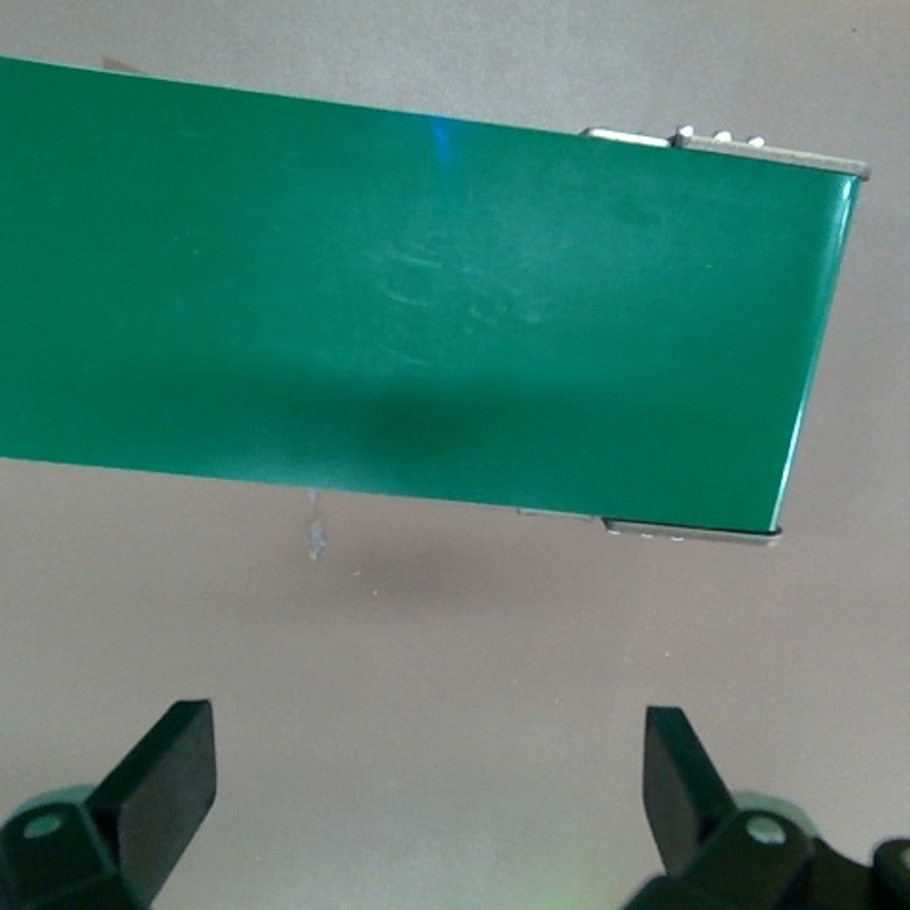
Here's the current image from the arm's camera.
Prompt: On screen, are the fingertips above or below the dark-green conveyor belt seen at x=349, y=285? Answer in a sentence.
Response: The fingertips appear below the dark-green conveyor belt seen at x=349, y=285 in the picture.

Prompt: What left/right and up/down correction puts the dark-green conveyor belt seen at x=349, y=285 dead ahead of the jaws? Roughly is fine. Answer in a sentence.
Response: To aim the arm at the dark-green conveyor belt seen at x=349, y=285, jog it 2 inches to the left and 4 inches up.

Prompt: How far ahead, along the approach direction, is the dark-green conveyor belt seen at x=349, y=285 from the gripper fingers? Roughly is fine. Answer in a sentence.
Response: The forward offset of the dark-green conveyor belt seen at x=349, y=285 from the gripper's fingertips along the gripper's axis is 5 inches.

